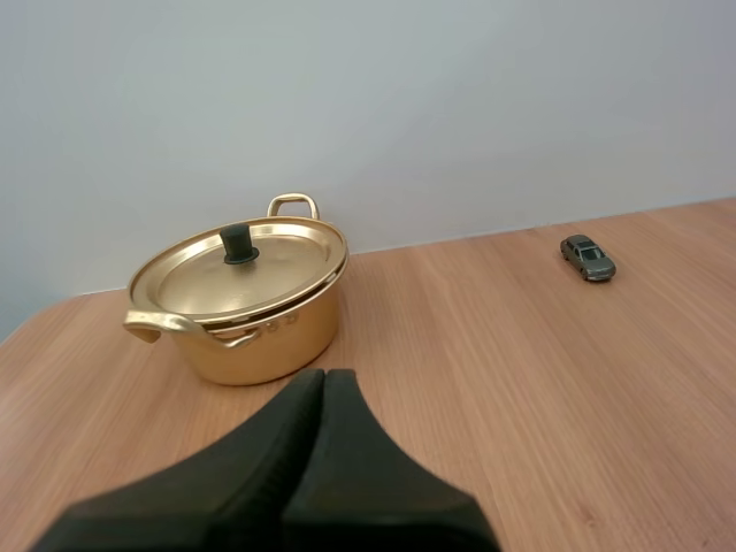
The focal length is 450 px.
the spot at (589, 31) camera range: 409 mm.
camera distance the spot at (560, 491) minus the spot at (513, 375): -77 mm.
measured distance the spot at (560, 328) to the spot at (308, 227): 225 mm.
